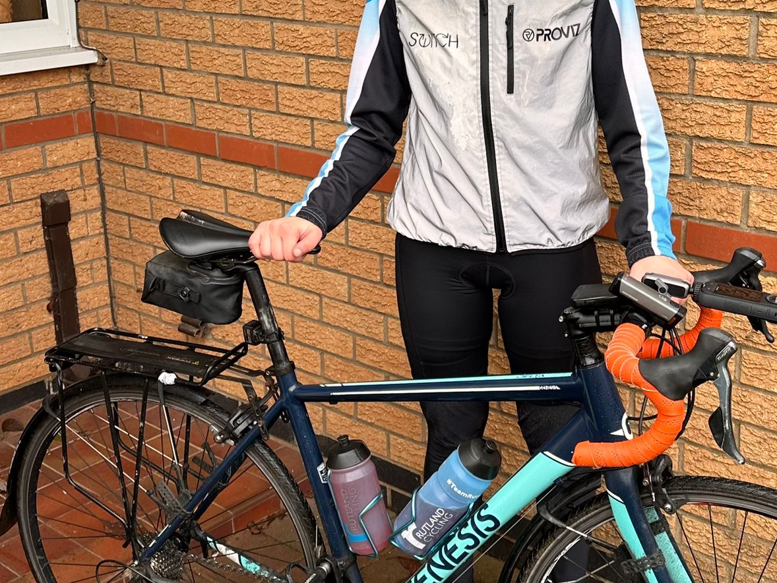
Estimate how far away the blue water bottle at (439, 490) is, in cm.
249.0
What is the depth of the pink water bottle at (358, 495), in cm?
260.0
